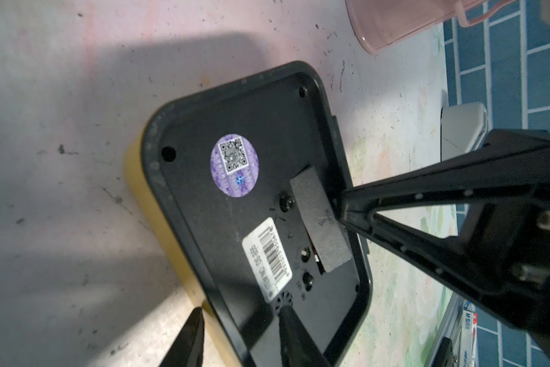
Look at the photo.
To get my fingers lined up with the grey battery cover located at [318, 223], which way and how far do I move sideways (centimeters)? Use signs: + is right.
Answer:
+4.2
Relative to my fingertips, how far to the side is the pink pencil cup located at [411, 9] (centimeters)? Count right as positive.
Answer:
+13.6
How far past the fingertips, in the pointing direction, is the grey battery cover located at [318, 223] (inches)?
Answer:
1.5
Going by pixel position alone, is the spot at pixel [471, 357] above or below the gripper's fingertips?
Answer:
below
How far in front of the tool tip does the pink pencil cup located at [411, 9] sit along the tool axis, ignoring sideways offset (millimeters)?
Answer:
155
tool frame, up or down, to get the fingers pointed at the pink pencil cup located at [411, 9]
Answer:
up
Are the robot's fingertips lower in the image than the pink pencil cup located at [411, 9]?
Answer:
yes
